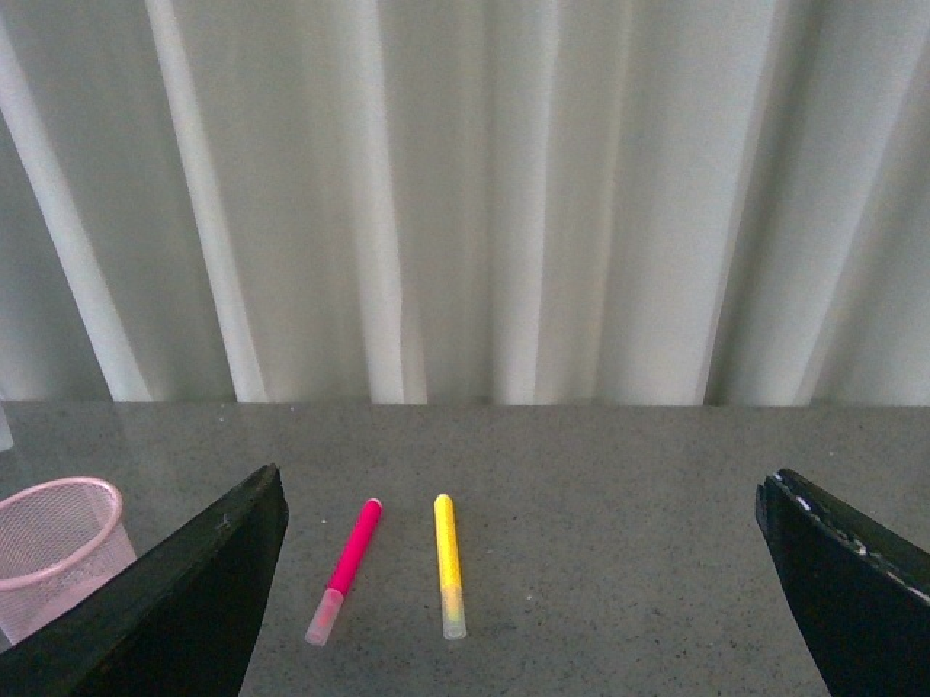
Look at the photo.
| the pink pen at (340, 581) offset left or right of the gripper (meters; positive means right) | -0.101 |
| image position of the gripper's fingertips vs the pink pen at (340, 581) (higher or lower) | higher |
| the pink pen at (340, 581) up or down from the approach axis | down |
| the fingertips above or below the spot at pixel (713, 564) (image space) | above |
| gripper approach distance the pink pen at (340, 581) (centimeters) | 20.8 |
